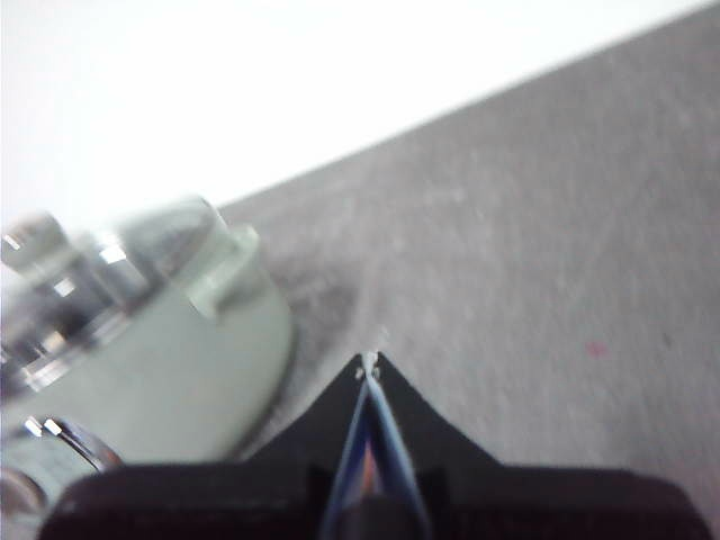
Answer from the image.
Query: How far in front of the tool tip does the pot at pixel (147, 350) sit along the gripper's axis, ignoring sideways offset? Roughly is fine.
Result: 15 centimeters more.
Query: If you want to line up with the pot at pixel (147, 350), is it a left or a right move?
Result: It's left for the pot at pixel (147, 350).
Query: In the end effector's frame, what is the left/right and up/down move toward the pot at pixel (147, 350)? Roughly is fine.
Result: It's 13 centimeters to the left and 8 centimeters down in the gripper's frame.
